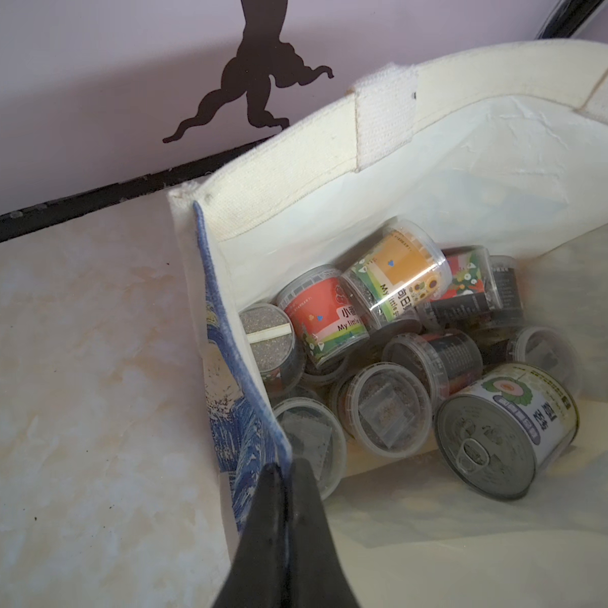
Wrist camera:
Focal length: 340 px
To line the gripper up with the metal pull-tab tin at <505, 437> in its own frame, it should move 17 centimetres right and 11 centimetres down.
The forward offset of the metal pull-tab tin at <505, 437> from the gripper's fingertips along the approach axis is 11 centimetres.
